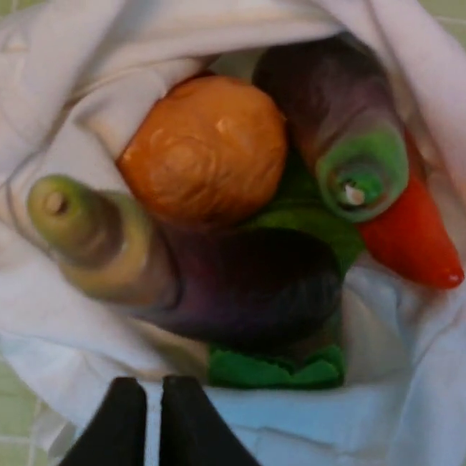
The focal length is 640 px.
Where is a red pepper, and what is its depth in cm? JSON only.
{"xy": [411, 237], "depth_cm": 21.2}
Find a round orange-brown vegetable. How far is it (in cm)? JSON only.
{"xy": [203, 147], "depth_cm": 23.9}
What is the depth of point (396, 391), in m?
0.23
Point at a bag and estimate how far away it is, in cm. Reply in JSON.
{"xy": [431, 429], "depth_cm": 22.4}
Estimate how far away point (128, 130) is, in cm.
24.5
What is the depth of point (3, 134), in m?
0.24
